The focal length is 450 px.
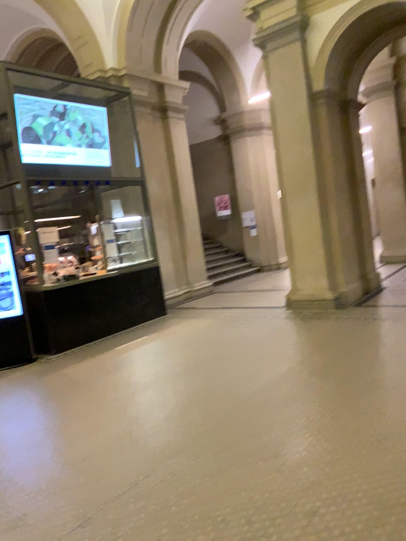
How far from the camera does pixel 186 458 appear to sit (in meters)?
2.90

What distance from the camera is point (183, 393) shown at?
4.03 meters

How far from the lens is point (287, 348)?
4.97 meters

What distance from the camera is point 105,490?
2.64 metres

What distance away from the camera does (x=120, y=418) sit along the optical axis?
367 cm

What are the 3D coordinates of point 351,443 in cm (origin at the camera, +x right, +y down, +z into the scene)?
(93, 111, 279)

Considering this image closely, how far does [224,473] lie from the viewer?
2.65m

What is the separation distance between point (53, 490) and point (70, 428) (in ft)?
2.98

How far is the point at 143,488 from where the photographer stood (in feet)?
8.55

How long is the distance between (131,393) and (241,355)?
4.39 ft

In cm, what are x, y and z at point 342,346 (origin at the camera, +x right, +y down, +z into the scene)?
(148, 86, 472)

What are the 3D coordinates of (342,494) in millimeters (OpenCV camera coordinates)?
(717, 1175, 2293)

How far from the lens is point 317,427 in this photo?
3.07 metres

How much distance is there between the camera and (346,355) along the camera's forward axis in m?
4.45

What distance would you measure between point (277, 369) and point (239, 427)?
1218 millimetres
